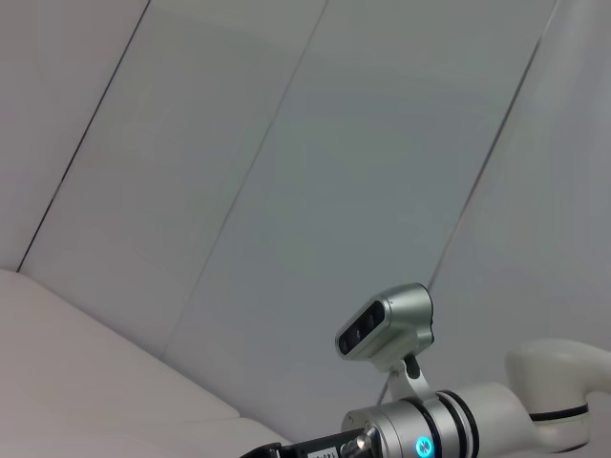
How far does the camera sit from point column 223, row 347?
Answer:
roughly 98.3 cm
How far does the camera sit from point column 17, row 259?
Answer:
roughly 115.9 cm
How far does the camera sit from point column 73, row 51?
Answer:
roughly 108.9 cm
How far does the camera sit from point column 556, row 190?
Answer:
roughly 84.0 cm
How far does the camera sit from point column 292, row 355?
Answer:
roughly 93.4 cm
